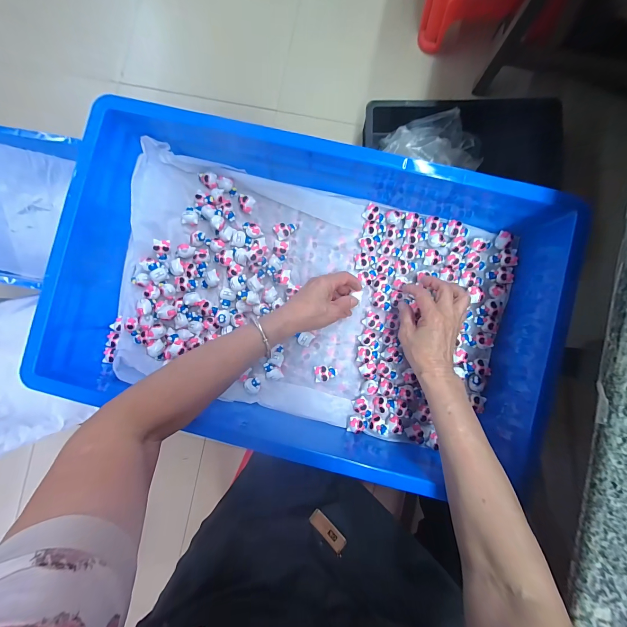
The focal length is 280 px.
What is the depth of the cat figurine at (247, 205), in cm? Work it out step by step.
Endpoints: (246, 195), (246, 213)
Physical size ~ 3.1 cm
Apparent size = 213 - 195 = 18 px
Depth = focal length * physical size / apparent size = 280 * 3.1 / 18 = 48.2 cm
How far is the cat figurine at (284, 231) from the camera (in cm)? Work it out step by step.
Endpoints: (272, 229), (297, 229)
Physical size ~ 4.0 cm
Apparent size = 297 - 272 = 25 px
Depth = focal length * physical size / apparent size = 280 * 4.0 / 25 = 44.8 cm
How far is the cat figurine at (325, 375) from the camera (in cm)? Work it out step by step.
Endpoints: (313, 373), (336, 373)
Physical size ~ 3.6 cm
Apparent size = 336 - 313 = 23 px
Depth = focal length * physical size / apparent size = 280 * 3.6 / 23 = 43.8 cm
